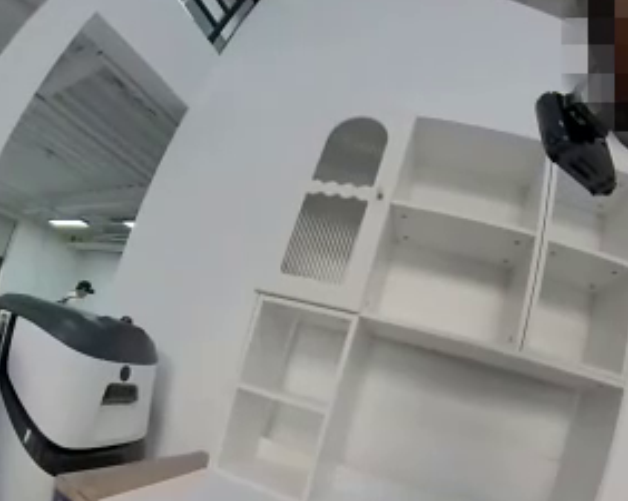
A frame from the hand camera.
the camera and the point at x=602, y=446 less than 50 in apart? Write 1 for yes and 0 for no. 1
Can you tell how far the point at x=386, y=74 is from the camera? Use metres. About 1.564 m
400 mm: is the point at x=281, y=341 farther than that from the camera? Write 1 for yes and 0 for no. 1
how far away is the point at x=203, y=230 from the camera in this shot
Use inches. About 61.3 in
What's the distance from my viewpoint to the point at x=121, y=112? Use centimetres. About 257.5 cm
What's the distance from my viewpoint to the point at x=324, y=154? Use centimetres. About 103.8 cm
